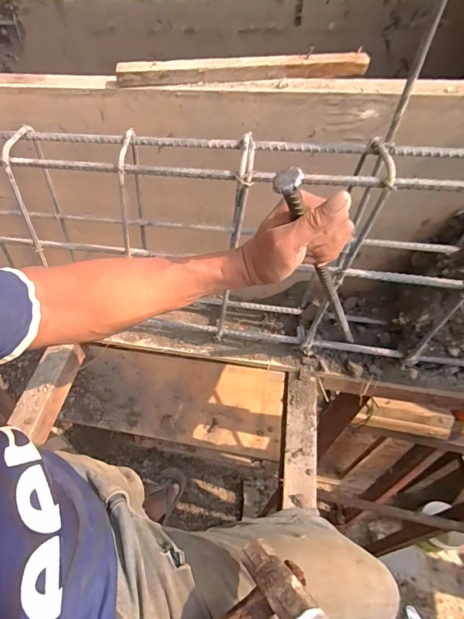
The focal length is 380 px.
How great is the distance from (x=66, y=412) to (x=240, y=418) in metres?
0.853

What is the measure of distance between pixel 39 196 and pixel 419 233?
2.193 ft

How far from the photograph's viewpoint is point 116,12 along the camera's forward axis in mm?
930

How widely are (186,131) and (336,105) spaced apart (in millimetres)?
207

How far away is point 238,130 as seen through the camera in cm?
57.7

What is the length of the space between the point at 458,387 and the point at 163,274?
0.597 meters

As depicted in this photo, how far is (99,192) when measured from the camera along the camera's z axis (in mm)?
699

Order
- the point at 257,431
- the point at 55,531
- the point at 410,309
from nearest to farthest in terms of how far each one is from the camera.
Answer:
the point at 55,531 → the point at 410,309 → the point at 257,431

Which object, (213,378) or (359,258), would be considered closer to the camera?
(359,258)

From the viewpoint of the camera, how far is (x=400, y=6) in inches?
36.48

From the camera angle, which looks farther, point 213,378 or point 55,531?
point 213,378

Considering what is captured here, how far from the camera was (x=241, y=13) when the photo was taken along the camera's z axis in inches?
37.21

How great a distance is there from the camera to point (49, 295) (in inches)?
13.50

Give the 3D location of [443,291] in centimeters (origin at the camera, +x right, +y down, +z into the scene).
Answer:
(31.0, -2.4, 66.2)

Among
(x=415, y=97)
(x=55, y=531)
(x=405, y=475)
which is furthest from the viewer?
(x=405, y=475)

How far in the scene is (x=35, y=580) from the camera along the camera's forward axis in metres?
0.250

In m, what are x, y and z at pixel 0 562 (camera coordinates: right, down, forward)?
(-0.159, 0.173, 0.226)

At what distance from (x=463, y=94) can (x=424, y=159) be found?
10.2 cm

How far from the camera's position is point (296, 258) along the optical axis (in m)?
0.360

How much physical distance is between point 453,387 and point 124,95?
2.366 ft

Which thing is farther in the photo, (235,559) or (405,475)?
(405,475)

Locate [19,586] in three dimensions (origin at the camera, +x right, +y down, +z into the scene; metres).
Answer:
(-0.152, 0.197, 0.238)

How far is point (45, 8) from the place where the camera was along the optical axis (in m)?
0.934
